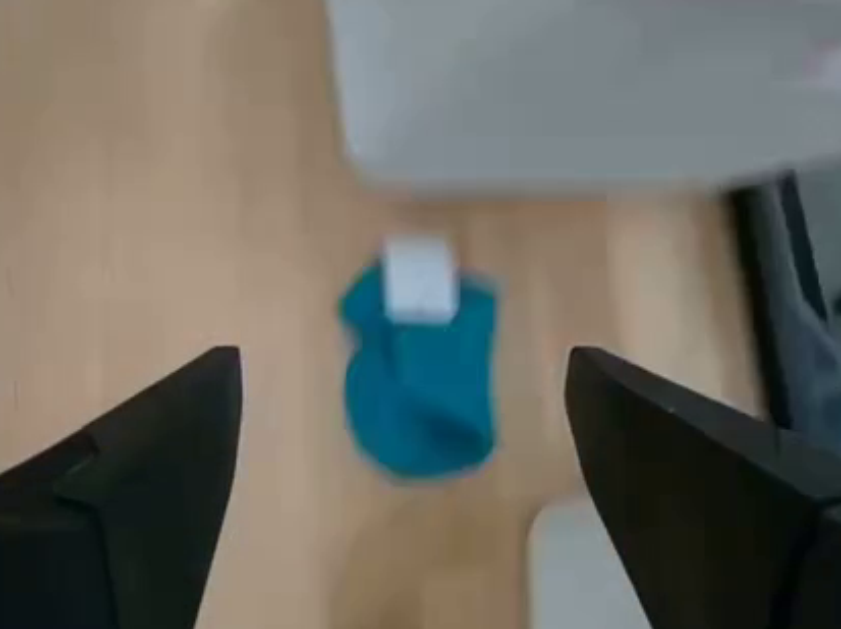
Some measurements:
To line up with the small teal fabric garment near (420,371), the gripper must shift right.
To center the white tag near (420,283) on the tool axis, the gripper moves 1.1 inches to the right and 2.7 inches down.
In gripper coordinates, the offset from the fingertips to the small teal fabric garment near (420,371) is 1.0 inches to the right, 3.8 inches down and 7.1 inches forward.
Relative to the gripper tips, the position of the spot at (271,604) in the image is lower.
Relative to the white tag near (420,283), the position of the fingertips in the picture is lower.
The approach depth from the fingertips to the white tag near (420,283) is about 8.9 inches.
